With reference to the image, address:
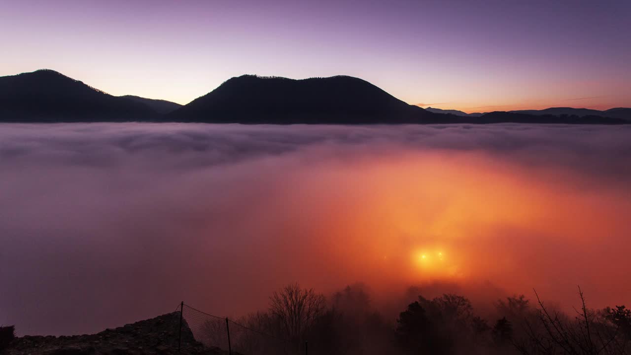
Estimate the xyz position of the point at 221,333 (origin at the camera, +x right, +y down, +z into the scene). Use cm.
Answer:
(-1471, 2444, 4128)

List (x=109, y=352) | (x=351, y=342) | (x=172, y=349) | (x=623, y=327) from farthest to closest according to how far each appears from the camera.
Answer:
(x=351, y=342)
(x=623, y=327)
(x=172, y=349)
(x=109, y=352)

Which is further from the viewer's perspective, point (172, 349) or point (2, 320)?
point (2, 320)

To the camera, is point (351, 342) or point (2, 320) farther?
point (2, 320)

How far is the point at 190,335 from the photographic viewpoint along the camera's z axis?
18219 millimetres

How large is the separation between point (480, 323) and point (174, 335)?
5810cm

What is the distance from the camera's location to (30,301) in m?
79.8

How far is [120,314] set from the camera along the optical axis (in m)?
75.8

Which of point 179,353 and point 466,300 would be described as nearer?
point 179,353

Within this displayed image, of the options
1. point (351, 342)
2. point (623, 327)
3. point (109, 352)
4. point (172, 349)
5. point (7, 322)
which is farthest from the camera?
point (7, 322)

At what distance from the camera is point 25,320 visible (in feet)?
235

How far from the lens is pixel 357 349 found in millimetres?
52938

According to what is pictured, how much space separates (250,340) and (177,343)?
29.2 metres

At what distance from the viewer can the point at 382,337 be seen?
59.5 metres

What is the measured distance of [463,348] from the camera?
1953 inches

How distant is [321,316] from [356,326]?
15880mm

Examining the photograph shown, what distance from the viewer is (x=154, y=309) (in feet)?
255

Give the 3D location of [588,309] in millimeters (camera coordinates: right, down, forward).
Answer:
(68069, 32960, 65625)

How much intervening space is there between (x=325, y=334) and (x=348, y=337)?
38.6 ft

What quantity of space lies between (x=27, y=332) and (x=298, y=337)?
7435 cm

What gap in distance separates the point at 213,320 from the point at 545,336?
60.2m

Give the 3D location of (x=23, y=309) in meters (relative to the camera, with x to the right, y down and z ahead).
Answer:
(-83.33, 37.69, 75.31)

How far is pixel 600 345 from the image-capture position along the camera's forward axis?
47031mm
